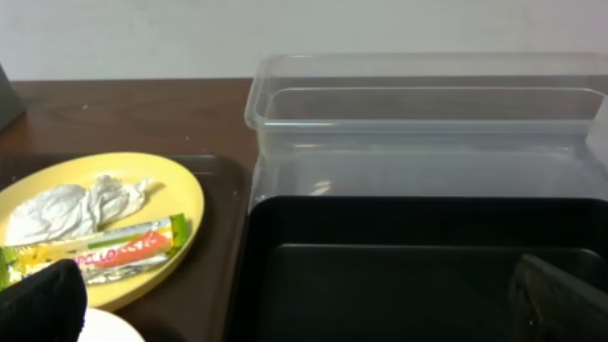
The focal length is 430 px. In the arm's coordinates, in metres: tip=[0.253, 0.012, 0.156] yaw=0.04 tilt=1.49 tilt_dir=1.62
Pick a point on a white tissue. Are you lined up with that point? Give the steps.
White tissue: at (80, 207)
Spot straight below the gripper: below the picture
Offset right in the picture ≈ -0.167 m
Offset up in the picture ≈ 0.194 m
Picture right, in the arm's axes = (cos(yaw), sin(yaw)) = (cos(0.04), sin(0.04)) = (0.999, 0.040)
Picture up, in the arm's axes = (-sin(yaw), cos(yaw)) = (-0.040, 0.999)
Move = offset right · picture right + offset up · picture up = -0.167 · (0.999, 0.040) + 0.194 · (-0.040, 0.999) = (-0.175, 0.187) m
Goal = tip + move = (0.253, 0.012) + (-0.175, 0.187) = (0.078, 0.199) m
Distance to move = √((-0.175)² + 0.187²) = 0.256 m
Lined up (within 0.02 m)? 0.256 ≥ 0.02, so no
